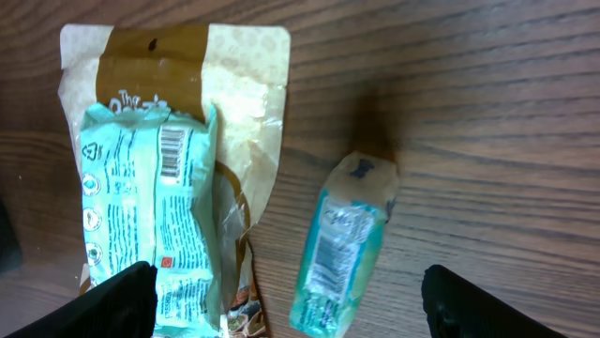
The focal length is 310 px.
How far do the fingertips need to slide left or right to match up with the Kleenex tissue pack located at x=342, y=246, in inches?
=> Right: 0.6 in
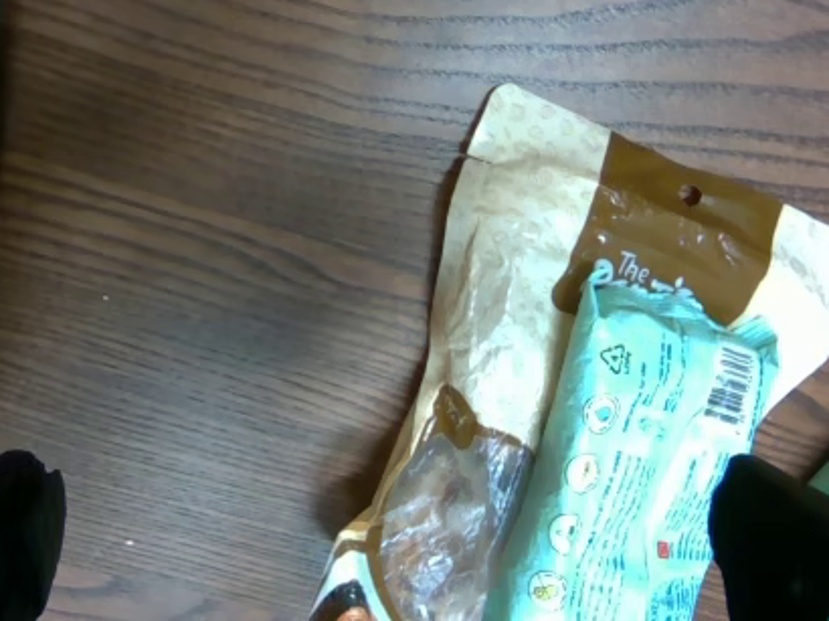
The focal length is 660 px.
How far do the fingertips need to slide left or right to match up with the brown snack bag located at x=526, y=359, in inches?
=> Right: 2.1 in
